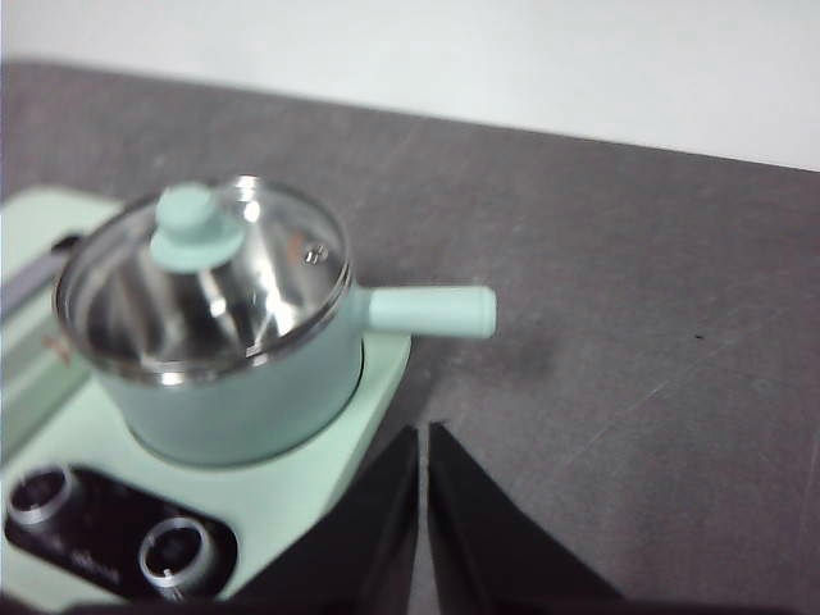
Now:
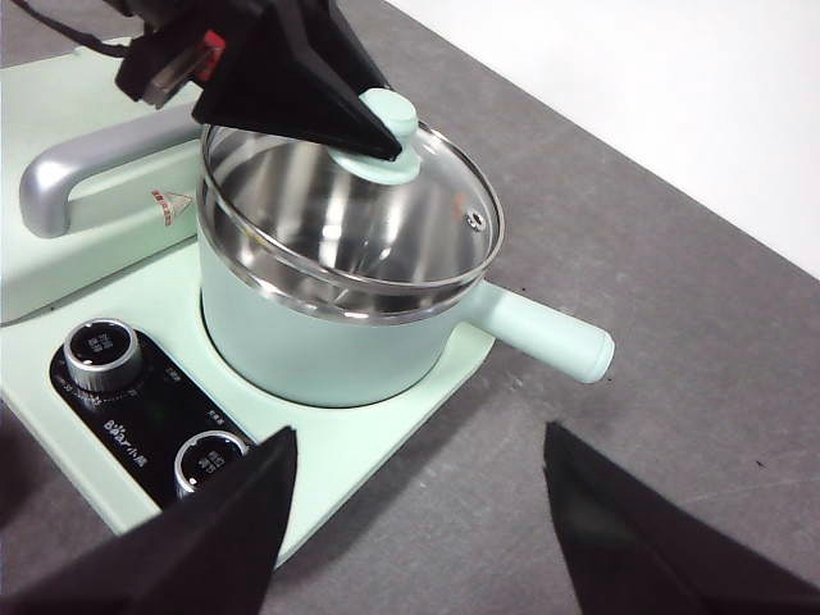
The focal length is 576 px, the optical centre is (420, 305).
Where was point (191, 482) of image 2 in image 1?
[166, 573]
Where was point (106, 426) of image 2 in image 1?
[72, 555]
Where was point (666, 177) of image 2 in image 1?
[528, 126]
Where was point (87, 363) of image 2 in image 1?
[35, 509]
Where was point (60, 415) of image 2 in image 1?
[29, 569]
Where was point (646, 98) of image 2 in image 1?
[476, 66]
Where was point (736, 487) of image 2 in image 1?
[684, 366]
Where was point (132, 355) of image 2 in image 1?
[72, 488]
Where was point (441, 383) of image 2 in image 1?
[374, 391]
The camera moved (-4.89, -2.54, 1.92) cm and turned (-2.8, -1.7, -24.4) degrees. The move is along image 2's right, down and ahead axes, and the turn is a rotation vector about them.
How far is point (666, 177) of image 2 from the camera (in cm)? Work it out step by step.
In image 1: (528, 126)
Lens distortion: small
Corrected for the turn = (528, 126) rotated by (2.8, 1.7, 24.4) degrees = (619, 160)
Shift in x = 619 − 666 = -47 px
Pixels from centre = 619 − 420 = 199 px
Depth = (focal length × move right − pixels from centre × move ahead) ÷ shift = (576 × (-4.89) − 199 × 1.92) ÷ (-47) = (-2816.64 − 382.08) ÷ (-47) = -3198.72 ÷ (-47) = 68.1 cm
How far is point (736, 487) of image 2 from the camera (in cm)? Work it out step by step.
In image 1: (684, 366)
Lens distortion: small
Corrected for the turn = (684, 366) rotated by (2.8, 1.7, 24.4) degrees = (659, 447)
Shift in x = 659 − 736 = -77 px
Pixels from centre = 659 − 420 = 239 px
Depth = (focal length × move right − pixels from centre × move ahead) ÷ shift = (576 × (-4.89) − 239 × 1.92) ÷ (-77) = (-2816.64 − 458.88) ÷ (-77) = -3275.52 ÷ (-77) = 42.5 cm
